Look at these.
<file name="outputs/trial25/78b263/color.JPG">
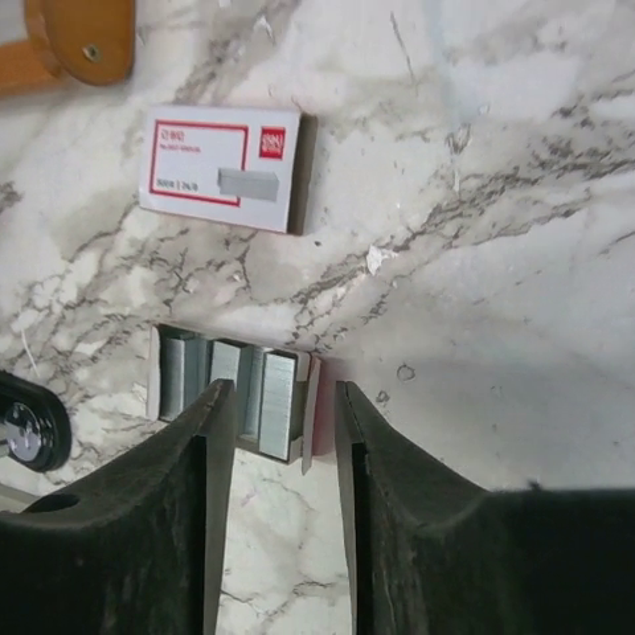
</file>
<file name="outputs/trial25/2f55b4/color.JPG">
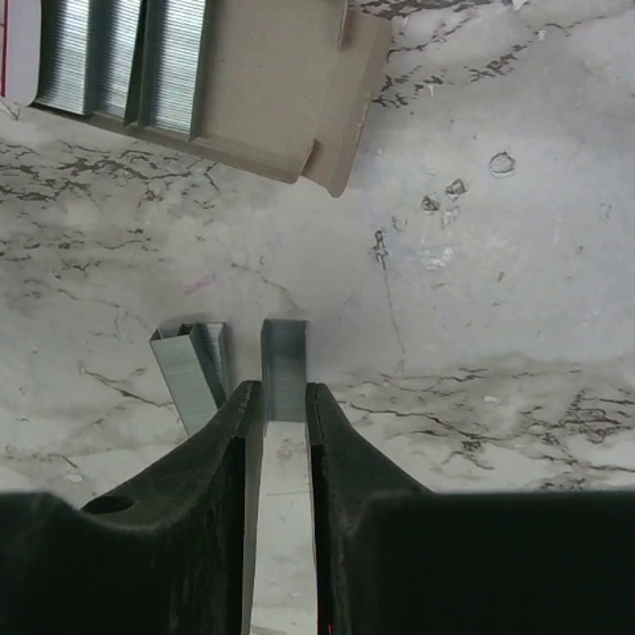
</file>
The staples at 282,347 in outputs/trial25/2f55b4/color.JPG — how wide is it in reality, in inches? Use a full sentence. The real width of the staples at 282,347 in outputs/trial25/2f55b4/color.JPG is roughly 0.5 inches.
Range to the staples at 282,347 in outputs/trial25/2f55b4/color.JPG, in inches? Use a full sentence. Looking through the camera, the staples at 282,347 in outputs/trial25/2f55b4/color.JPG is about 6.5 inches away.
